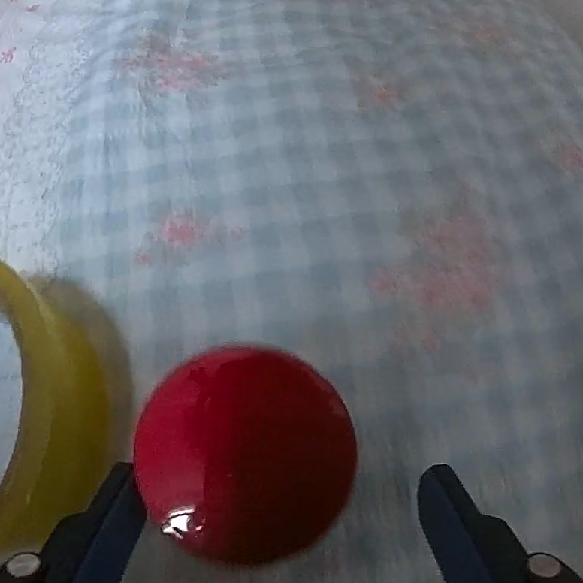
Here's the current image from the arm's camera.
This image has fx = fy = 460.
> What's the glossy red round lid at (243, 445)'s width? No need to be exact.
5 centimetres
